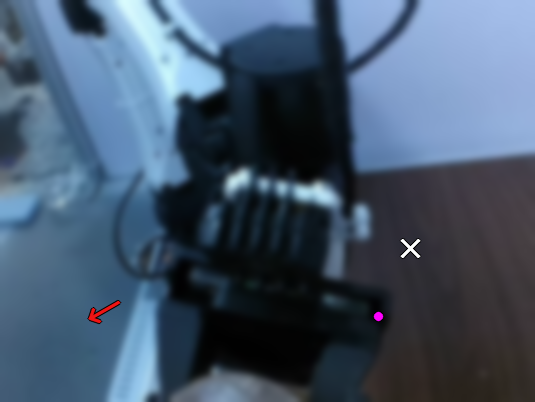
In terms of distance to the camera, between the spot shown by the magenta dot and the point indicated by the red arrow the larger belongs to the point indicated by the red arrow.
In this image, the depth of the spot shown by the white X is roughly 21.7in.
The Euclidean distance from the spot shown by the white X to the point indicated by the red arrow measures 17.2in.
